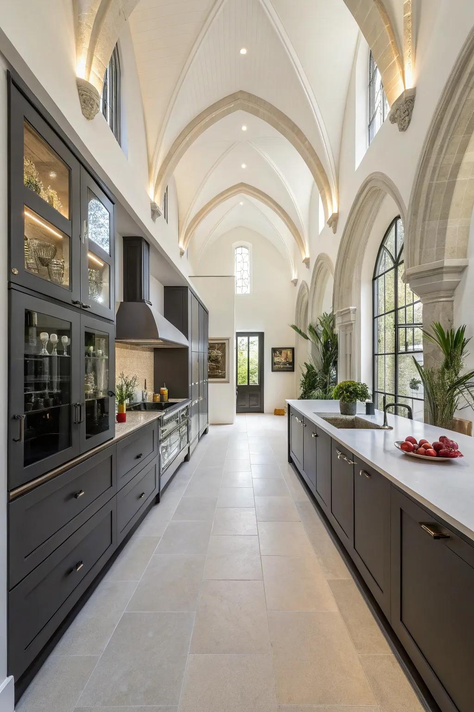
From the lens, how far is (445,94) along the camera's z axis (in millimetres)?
2936

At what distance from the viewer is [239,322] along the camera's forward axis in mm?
11258

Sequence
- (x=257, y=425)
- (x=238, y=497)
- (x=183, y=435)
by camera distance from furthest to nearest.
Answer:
(x=257, y=425)
(x=183, y=435)
(x=238, y=497)

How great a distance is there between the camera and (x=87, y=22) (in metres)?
2.57

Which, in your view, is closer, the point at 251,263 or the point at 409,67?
the point at 409,67

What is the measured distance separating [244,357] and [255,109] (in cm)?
684

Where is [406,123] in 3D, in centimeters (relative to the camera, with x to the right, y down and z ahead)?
(176, -241, 359)

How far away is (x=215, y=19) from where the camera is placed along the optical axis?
430 centimetres

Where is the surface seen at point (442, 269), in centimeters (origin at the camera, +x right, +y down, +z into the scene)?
(194, -82, 326)

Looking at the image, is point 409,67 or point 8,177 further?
point 409,67

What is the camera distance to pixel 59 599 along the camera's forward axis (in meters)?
1.76

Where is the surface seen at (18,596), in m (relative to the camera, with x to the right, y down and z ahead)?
(-0.91, 1.00, 1.44)

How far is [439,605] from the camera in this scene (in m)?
1.26

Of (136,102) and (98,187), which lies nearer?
(98,187)

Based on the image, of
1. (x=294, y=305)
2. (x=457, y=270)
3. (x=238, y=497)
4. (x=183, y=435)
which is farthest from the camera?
(x=294, y=305)

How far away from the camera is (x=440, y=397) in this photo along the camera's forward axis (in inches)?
121

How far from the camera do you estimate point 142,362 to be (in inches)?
203

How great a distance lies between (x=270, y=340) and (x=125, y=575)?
30.3 ft

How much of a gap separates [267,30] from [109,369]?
5.12m

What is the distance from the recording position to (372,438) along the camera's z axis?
2402 mm

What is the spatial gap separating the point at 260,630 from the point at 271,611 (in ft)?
0.57

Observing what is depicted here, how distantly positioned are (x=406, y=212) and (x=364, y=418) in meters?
2.26

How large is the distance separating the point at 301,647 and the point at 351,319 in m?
5.21
